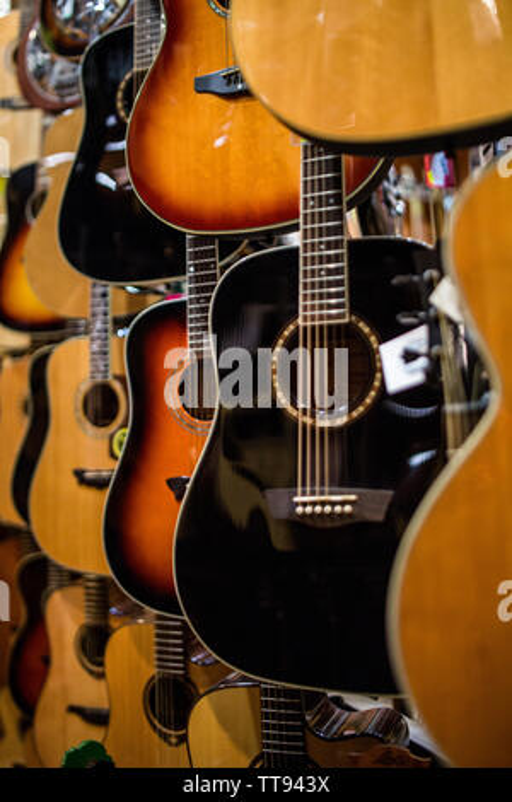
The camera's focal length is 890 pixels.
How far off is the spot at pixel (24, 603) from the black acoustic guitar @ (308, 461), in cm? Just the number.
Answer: 54
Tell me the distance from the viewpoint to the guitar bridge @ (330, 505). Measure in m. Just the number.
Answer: 1.01
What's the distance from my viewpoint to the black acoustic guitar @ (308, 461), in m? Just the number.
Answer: 1.03
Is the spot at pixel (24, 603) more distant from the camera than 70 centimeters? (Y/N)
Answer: Y
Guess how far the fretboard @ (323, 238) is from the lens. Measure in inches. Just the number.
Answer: 41
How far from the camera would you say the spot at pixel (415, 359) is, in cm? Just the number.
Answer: 100
